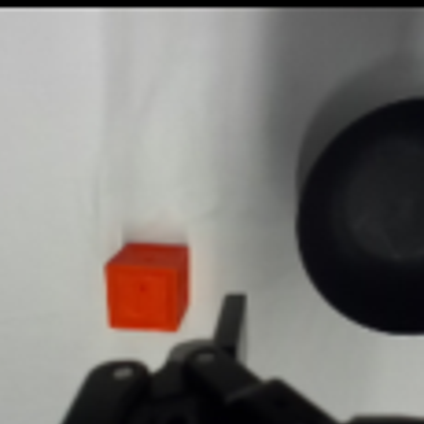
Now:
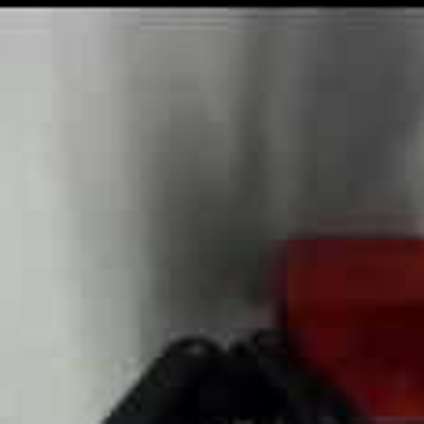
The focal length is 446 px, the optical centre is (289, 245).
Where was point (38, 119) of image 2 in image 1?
[21, 194]
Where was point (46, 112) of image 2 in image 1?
[24, 192]
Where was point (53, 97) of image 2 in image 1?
[27, 186]
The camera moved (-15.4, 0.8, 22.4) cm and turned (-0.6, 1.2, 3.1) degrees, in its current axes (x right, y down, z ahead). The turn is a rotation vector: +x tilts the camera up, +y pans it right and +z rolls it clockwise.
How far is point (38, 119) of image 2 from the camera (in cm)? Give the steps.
In image 1: (21, 194)
Lens distortion: small
Without the rotation = (21, 194) rotated by (0.6, -1.2, -3.1) degrees = (5, 204)
Shift in y = 204 - 119 = 85 px
Pixels from centre = 204 - 245 = -41 px
Depth = (focal length * move down - pixels from centre * move ahead) / shift = (446 * 0.8 - (-41) * 22.4) / 85 = (356.8 - (-918.4)) / 85 = 1275.2 / 85 = 15.0 cm
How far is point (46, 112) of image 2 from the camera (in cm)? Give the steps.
In image 1: (24, 192)
Lens distortion: small
Without the rotation = (24, 192) rotated by (0.6, -1.2, -3.1) degrees = (8, 201)
Shift in y = 201 - 112 = 89 px
Pixels from centre = 201 - 245 = -44 px
Depth = (focal length * move down - pixels from centre * move ahead) / shift = (446 * 0.8 - (-44) * 22.4) / 89 = (356.8 - (-985.6)) / 89 = 1342.4 / 89 = 15.1 cm
